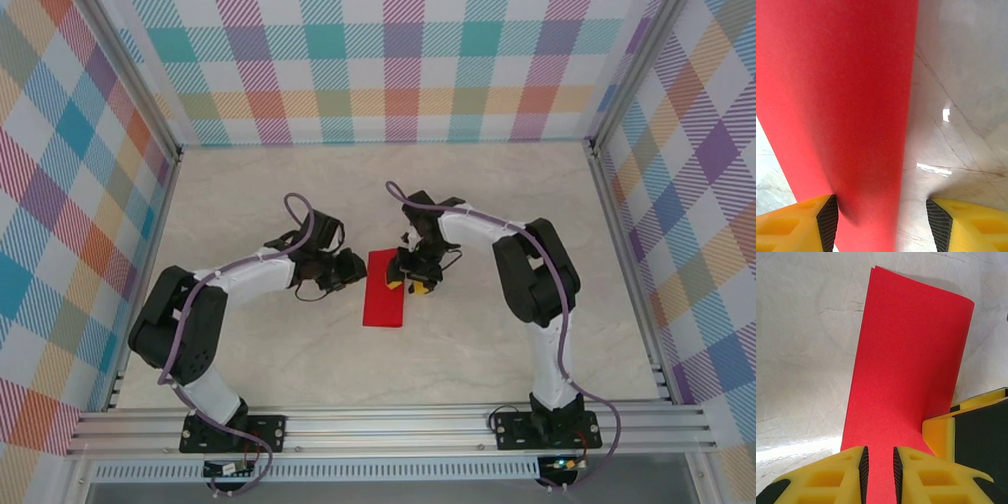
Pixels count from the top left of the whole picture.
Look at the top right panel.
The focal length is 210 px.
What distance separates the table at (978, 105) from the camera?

0.056 m

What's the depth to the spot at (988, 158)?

0.064 m

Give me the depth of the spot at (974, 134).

0.062 m

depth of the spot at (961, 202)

0.079 m

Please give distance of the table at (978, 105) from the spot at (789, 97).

0.071 m

